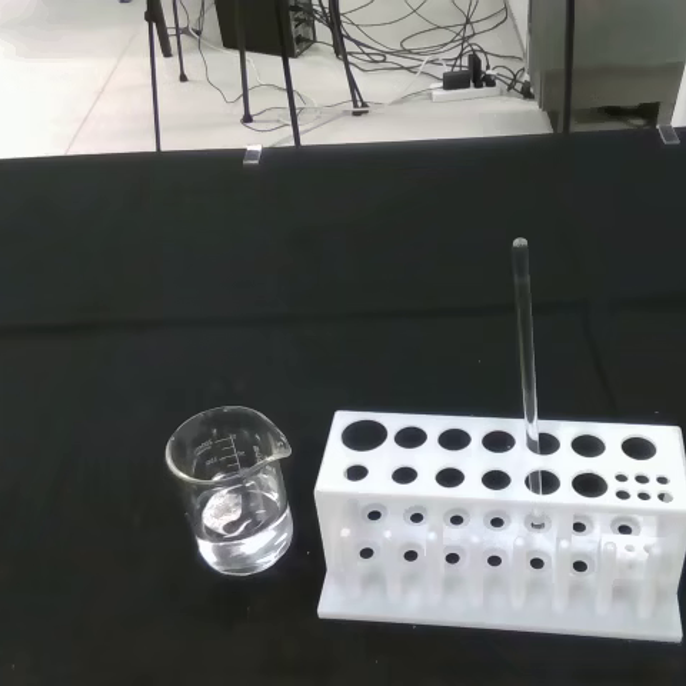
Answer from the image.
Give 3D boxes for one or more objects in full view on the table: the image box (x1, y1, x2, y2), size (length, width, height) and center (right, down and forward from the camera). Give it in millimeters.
- clear glass beaker: [166, 406, 293, 576]; [68, 67, 99]; [-69, 100, 591] mm

